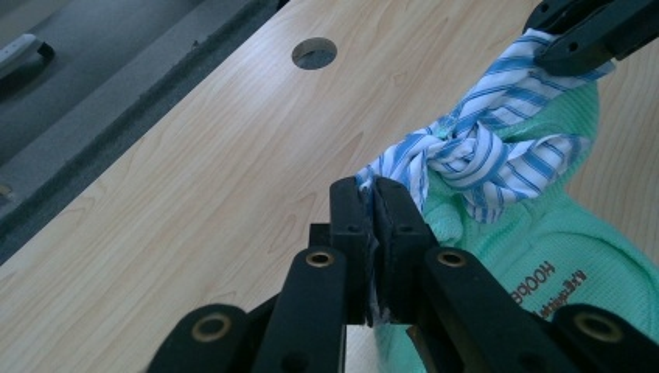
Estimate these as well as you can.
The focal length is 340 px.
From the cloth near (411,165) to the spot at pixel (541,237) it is 7 in.
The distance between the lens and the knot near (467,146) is 4 in.
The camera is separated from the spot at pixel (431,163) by 4 in.
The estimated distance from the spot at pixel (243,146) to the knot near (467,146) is 10 in.
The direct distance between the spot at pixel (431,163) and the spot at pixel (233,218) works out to 8 in.
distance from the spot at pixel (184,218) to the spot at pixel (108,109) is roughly 44 in
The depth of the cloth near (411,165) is 4 in.
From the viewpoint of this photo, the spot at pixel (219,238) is 11 in away.
